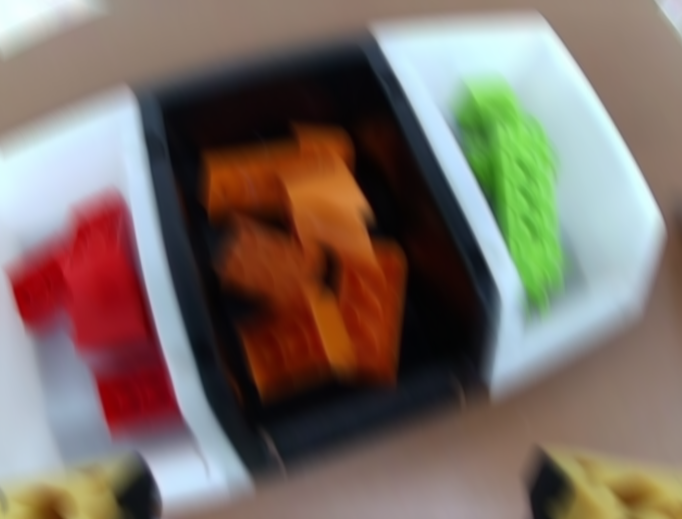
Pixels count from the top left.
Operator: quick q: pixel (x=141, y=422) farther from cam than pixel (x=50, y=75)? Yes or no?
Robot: no
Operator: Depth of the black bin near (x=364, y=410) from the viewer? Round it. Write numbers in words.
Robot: nineteen centimetres
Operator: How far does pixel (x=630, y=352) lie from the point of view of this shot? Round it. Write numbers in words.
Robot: twenty-six centimetres
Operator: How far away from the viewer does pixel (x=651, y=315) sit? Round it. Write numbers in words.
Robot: twenty-seven centimetres
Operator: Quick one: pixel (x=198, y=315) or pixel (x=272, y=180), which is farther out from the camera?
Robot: pixel (x=272, y=180)
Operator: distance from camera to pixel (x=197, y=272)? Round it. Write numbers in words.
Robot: seventeen centimetres
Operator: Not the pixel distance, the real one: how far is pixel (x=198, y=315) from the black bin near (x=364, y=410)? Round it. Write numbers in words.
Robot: eight centimetres
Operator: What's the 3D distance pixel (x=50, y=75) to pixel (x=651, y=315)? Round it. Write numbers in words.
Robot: forty-eight centimetres
